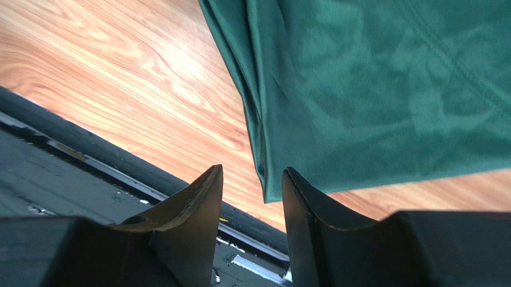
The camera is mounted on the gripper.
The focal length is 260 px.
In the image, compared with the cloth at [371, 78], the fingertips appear lower.
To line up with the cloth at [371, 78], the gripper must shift right.
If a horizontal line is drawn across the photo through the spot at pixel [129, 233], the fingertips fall above it.
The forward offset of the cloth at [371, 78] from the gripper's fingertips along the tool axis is 7.3 cm.
